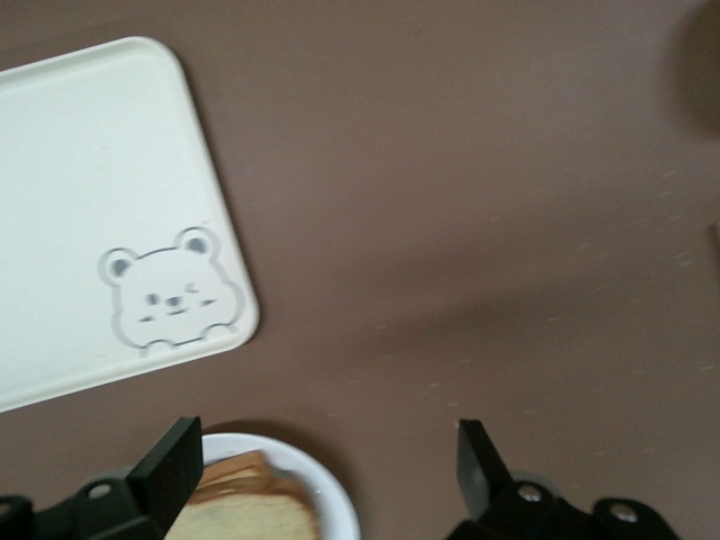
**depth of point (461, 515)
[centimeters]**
43.1 centimeters

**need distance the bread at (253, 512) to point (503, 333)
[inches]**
10.5 inches

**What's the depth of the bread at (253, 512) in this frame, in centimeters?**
35.9 centimeters

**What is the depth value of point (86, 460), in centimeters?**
40.8 centimeters

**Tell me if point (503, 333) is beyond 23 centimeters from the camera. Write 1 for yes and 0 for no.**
1

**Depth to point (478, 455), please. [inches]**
4.8 inches

